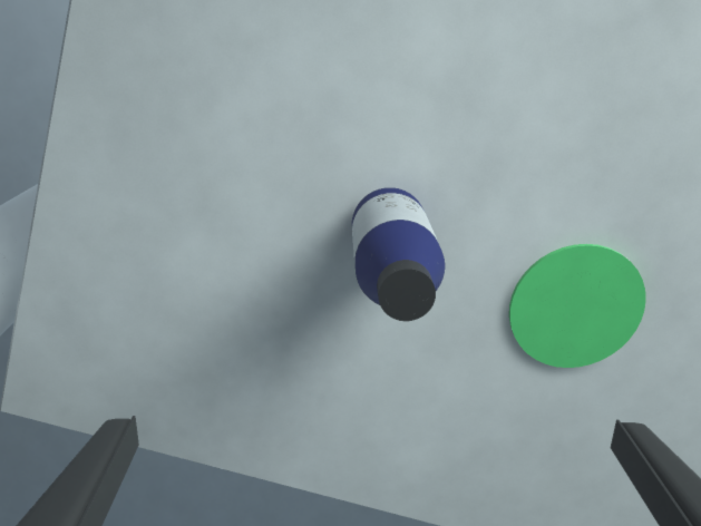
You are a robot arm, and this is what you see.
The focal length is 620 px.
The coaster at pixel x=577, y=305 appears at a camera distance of 45.9 centimetres.
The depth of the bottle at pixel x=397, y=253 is 33.7 centimetres.
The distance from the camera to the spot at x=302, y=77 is 39.8 centimetres.
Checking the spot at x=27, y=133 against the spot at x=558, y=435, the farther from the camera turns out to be the spot at x=27, y=133.
